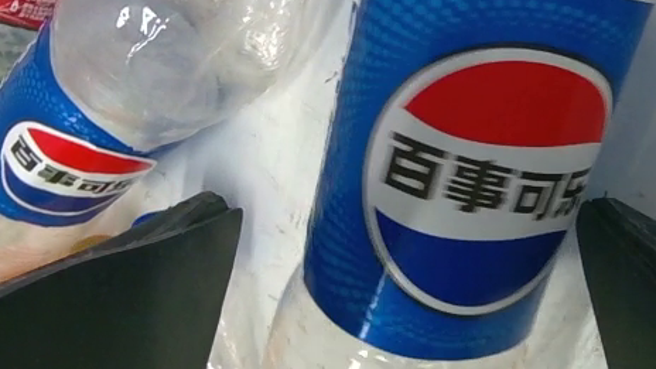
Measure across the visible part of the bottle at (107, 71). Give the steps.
True size ≈ 5.1 cm
Endpoints: (56, 9), (169, 147)
Apparent size = sqrt((169 - 56)^2 + (147 - 9)^2) = 178 px
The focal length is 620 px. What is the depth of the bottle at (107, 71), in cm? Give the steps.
Depth = focal length * true size / apparent size = 620 * 5.1 / 178 = 17.8 cm
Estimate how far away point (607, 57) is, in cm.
10.8
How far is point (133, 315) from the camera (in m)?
0.095
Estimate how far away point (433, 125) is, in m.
0.107
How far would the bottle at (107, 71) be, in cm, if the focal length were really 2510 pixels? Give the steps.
Depth = focal length * true size / apparent size = 2510 * 5.1 / 178 = 71.9 cm
